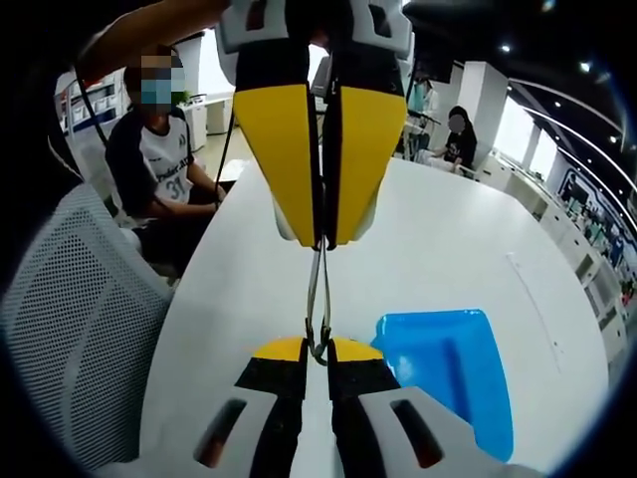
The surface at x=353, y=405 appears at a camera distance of 0.2 feet.
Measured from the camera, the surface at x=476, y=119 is 8.8 feet away.
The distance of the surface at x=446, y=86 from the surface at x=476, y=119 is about 3.1 feet.
